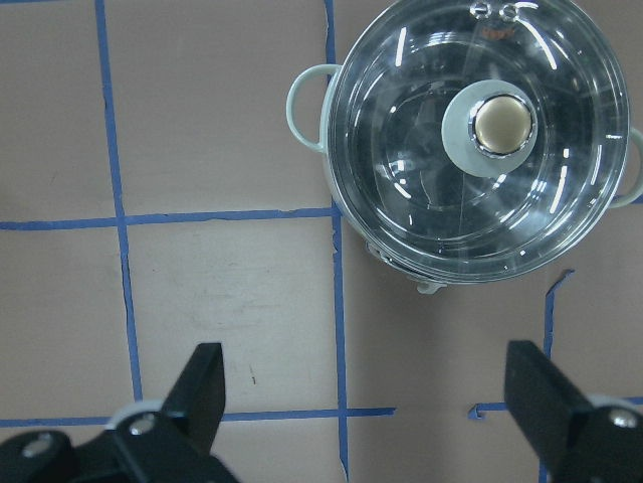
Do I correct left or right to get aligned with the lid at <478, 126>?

right

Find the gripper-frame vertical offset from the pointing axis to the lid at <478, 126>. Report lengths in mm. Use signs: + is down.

-80

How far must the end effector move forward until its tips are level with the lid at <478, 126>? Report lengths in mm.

177

